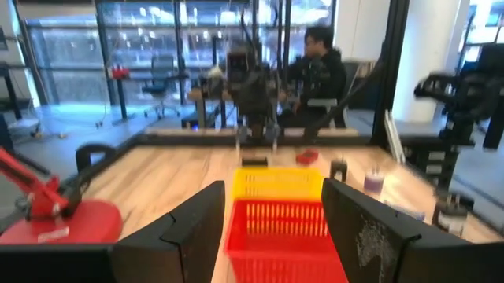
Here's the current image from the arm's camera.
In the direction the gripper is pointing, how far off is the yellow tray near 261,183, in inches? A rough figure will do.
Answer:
13 in or so.
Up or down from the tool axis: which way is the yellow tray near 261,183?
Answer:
It's down.
